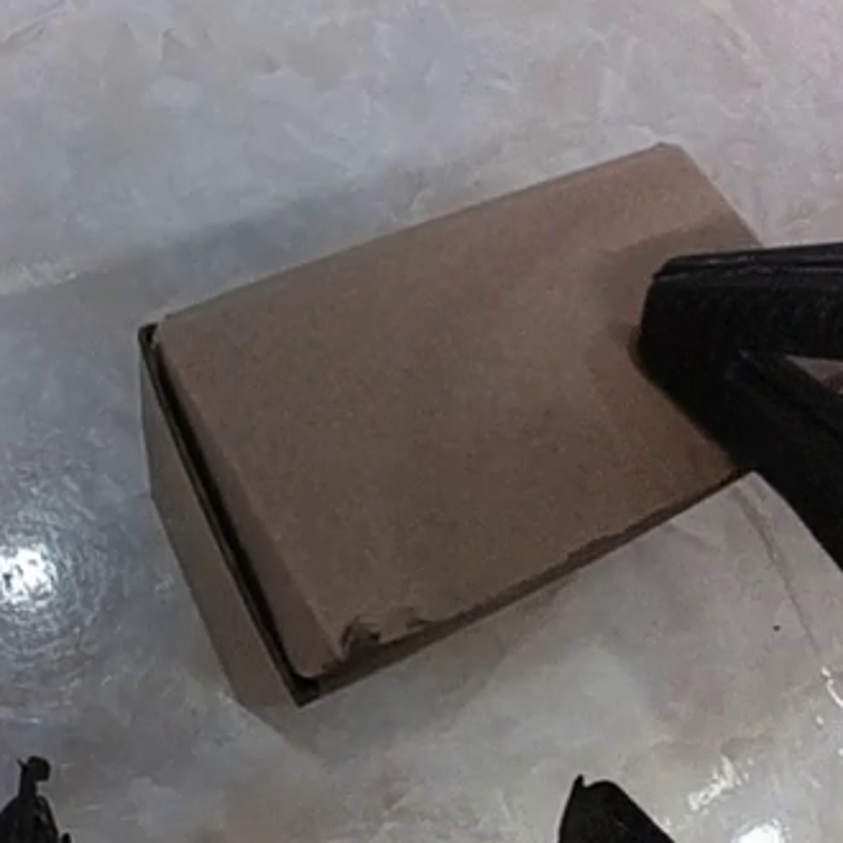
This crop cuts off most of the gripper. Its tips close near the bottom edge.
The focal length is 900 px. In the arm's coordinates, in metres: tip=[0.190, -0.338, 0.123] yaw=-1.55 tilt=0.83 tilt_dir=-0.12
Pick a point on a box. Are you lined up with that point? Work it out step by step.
Box: pixel (412, 425)
Spot straight below the gripper: (238, 774)
Gap right in the picture ≈ 0.018 m
Gap up in the picture ≈ 0.055 m
Picture right, in the arm's axes = (cos(yaw), sin(yaw)) = (cos(-1.55), sin(-1.55)) = (0.021, -1.000)
Picture up, in the arm's axes = (-sin(yaw), cos(yaw)) = (1.000, 0.021)
Move = gap right * picture right + gap up * picture up = 0.018 * (0.021, -1.000) + 0.055 * (1.000, 0.021) = (0.055, -0.017) m
Target = tip + move = (0.190, -0.338) + (0.055, -0.017) = (0.245, -0.355) m
Distance to move = sqrt(0.055^2 + (-0.017)^2) = 0.058 m
Lined up (within 0.02 m)? 0.058 >= 0.02, so no
